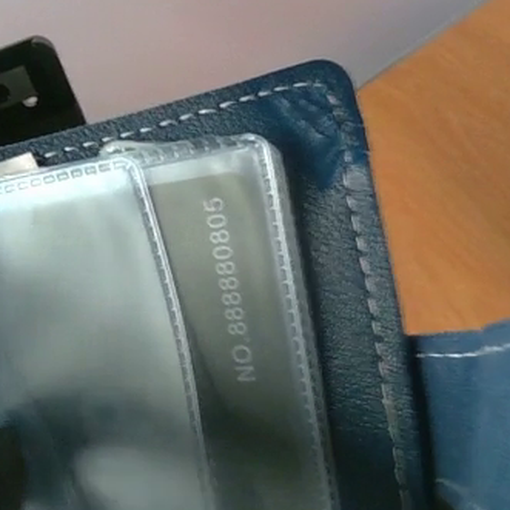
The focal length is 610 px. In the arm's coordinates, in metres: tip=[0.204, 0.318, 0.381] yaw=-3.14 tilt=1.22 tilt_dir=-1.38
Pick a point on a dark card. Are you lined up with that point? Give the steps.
Dark card: pixel (230, 281)
Where the gripper would land if lowered straight down: (221, 459)
Error right in the image: about 0.014 m
Error up in the image: about 0.015 m
Image right, in the arm's axes = (cos(yaw), sin(yaw)) = (cos(-3.14), sin(-3.14)) = (-1.000, -0.002)
Image up, in the arm's axes = (-sin(yaw), cos(yaw)) = (0.002, -1.000)
Move = error right * image right + error up * image up = 0.014 * (-1.000, -0.002) + 0.015 * (0.002, -1.000) = (-0.014, -0.015) m
Target = tip + move = (0.204, 0.318) + (-0.014, -0.015) = (0.190, 0.303) m
Distance to move = sqrt((-0.014)^2 + (-0.015)^2) = 0.021 m
Lined up (within 0.02 m)? 0.021 >= 0.02, so no
